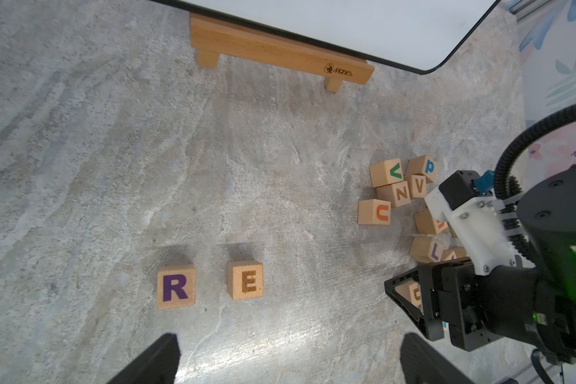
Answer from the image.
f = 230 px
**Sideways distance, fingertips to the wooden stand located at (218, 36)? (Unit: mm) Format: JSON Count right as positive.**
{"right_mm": -62}

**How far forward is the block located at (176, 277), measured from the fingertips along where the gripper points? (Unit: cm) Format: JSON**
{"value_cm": 9.0}

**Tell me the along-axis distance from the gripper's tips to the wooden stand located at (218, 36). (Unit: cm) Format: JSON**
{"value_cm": 17.6}

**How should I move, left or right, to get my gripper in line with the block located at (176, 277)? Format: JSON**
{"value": "left"}

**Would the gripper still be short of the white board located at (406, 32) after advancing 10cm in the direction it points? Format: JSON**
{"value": true}

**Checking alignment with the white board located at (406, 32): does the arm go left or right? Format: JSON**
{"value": "right"}

